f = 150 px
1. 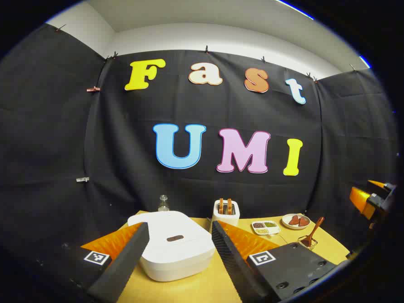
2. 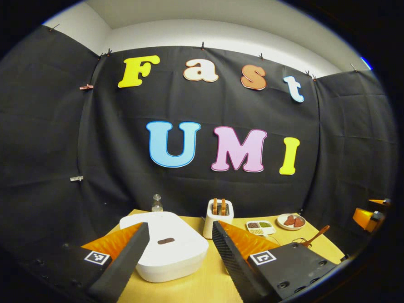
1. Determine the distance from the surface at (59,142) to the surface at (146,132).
Best guess: 56.8 centimetres.
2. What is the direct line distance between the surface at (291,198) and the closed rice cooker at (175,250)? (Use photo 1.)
approx 97.2 centimetres
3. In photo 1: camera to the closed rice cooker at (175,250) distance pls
The closed rice cooker at (175,250) sits about 28.5 centimetres away.
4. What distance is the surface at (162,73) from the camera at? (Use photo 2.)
Looks like 82.0 centimetres.
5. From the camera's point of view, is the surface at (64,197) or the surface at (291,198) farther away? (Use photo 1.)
That's the surface at (291,198).
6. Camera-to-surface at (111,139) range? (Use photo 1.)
I'd say 81.2 centimetres.
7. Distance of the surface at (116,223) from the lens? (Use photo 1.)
Maybe 78.8 centimetres.
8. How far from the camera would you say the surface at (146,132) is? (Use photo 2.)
82.8 centimetres or so.
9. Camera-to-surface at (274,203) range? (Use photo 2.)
Around 89.8 centimetres.
